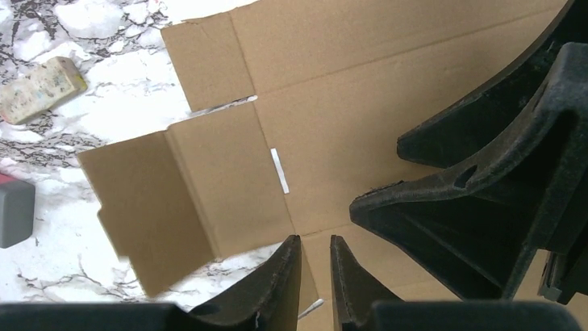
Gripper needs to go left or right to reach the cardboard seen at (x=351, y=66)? right
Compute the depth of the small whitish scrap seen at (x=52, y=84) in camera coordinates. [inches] 8.0
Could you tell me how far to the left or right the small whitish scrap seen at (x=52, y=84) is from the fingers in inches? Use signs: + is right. -6.1
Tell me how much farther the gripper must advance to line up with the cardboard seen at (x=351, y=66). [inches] 4.0
